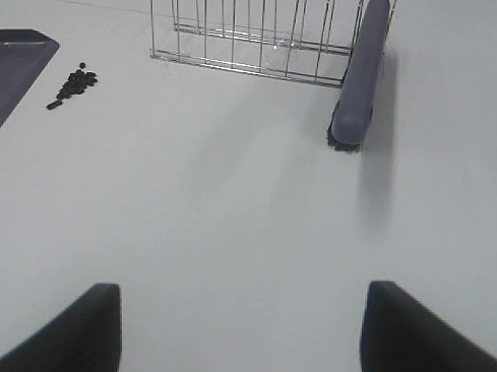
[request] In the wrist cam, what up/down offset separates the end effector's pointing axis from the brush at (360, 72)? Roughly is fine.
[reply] Up 3 mm.
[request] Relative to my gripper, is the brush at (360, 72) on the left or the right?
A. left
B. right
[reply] B
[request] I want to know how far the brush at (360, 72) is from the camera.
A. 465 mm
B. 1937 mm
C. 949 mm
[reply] A
